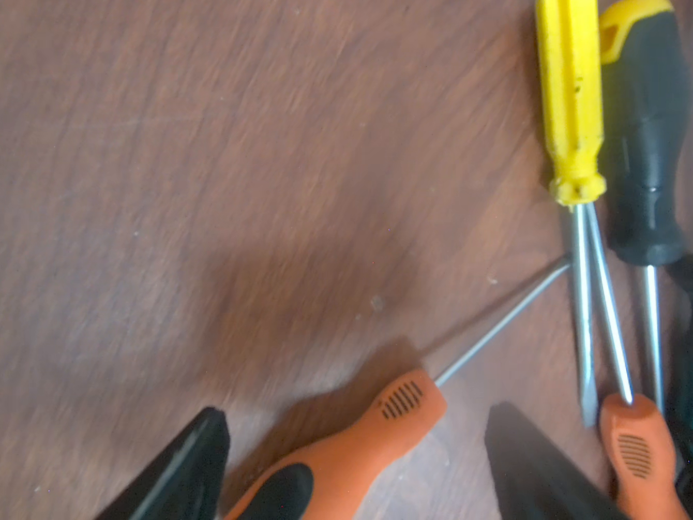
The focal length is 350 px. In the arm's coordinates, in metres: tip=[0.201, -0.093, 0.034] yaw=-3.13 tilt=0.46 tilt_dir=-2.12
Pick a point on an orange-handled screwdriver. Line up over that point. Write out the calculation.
Orange-handled screwdriver: pixel (314, 486)
Where the gripper would land: (342, 365)
Error right in the picture ≈ -0.012 m
Error up in the picture ≈ -0.024 m
Picture right, in the arm's axes = (cos(yaw), sin(yaw)) = (cos(-3.13), sin(-3.13)) = (-1.000, -0.012)
Picture up, in the arm's axes = (-sin(yaw), cos(yaw)) = (0.012, -1.000)
Move = error right * picture right + error up * picture up = -0.012 * (-1.000, -0.012) + (-0.024) * (0.012, -1.000) = (0.012, 0.024) m
Goal = tip + move = (0.201, -0.093) + (0.012, 0.024) = (0.213, -0.069) m
Distance to move = sqrt(0.012^2 + 0.024^2) = 0.027 m
Already lined up (within 0.02 m)? 0.027 >= 0.02, so no
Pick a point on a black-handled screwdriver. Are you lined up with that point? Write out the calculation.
Black-handled screwdriver: pixel (645, 70)
Where the gripper would land: (342, 365)
Error right in the picture ≈ 0.096 m
Error up in the picture ≈ 0.093 m
Picture right, in the arm's axes = (cos(yaw), sin(yaw)) = (cos(-3.13), sin(-3.13)) = (-1.000, -0.012)
Picture up, in the arm's axes = (-sin(yaw), cos(yaw)) = (0.012, -1.000)
Move = error right * picture right + error up * picture up = 0.096 * (-1.000, -0.012) + 0.093 * (0.012, -1.000) = (-0.095, -0.094) m
Goal = tip + move = (0.201, -0.093) + (-0.095, -0.094) = (0.106, -0.187) m
Distance to move = sqrt((-0.095)^2 + (-0.094)^2) = 0.134 m
Lined up (within 0.02 m)? 0.134 >= 0.02, so no
